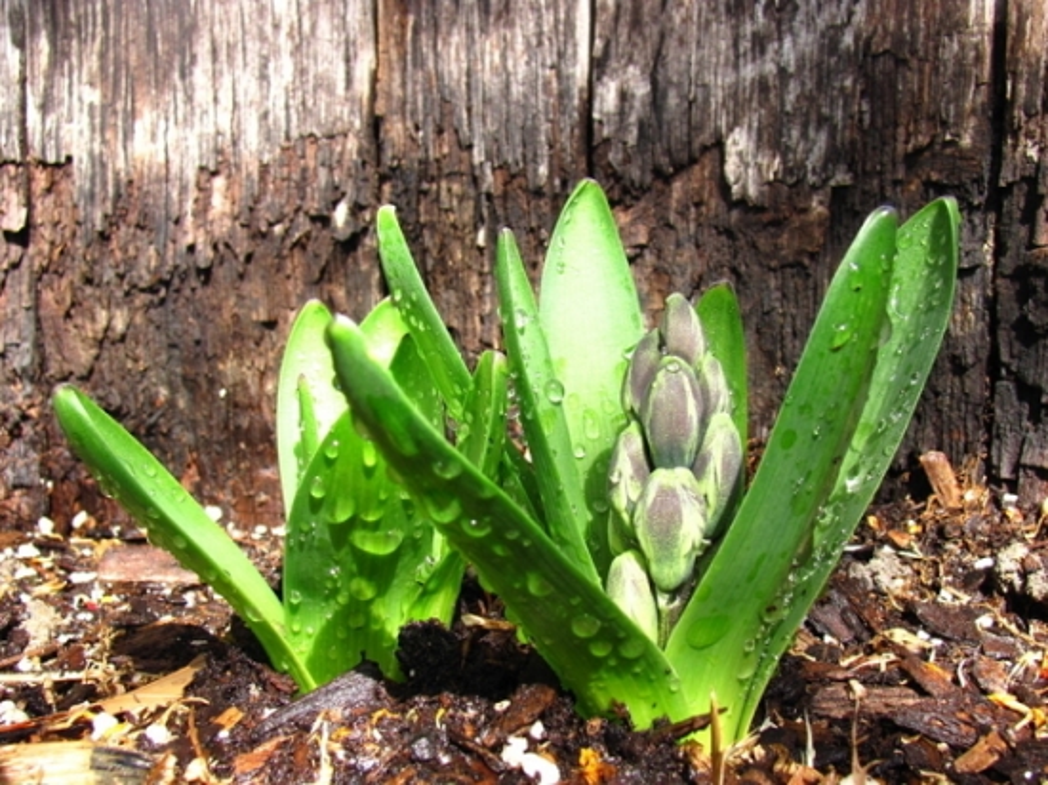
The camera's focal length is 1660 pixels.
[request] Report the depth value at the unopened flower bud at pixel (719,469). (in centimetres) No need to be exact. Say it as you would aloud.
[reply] Thirty-three centimetres
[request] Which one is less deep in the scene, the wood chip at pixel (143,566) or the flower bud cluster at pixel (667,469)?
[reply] The flower bud cluster
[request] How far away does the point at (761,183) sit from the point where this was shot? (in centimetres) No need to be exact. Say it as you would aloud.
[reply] Forty-three centimetres
